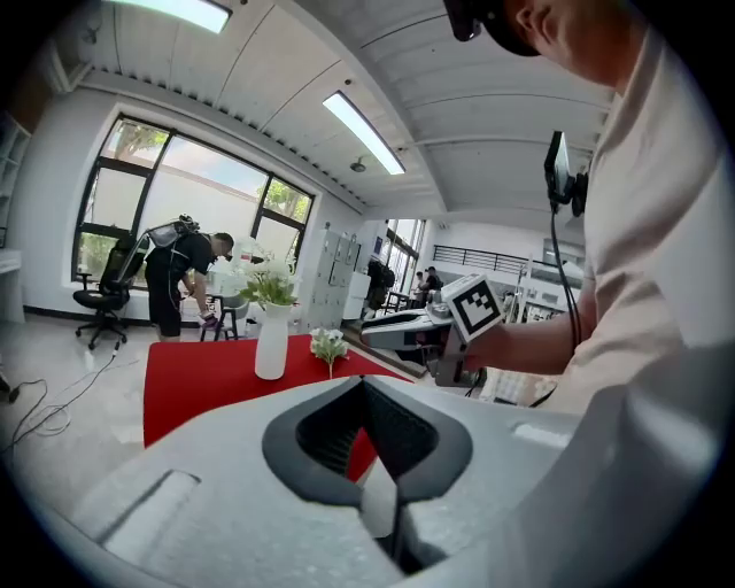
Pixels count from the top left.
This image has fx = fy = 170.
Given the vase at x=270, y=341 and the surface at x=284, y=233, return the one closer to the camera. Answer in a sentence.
Pretty sure it's the vase at x=270, y=341.
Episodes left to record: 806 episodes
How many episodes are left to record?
There are 806 episodes left to record.
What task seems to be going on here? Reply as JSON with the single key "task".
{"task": "handling or arranging flowers at a table using hand-held grippers"}
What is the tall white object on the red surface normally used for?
It is normally used for holding and displaying flowers.
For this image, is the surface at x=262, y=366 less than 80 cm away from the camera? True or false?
True
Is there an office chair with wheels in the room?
Yes, there is a black office chair with wheels on the left.
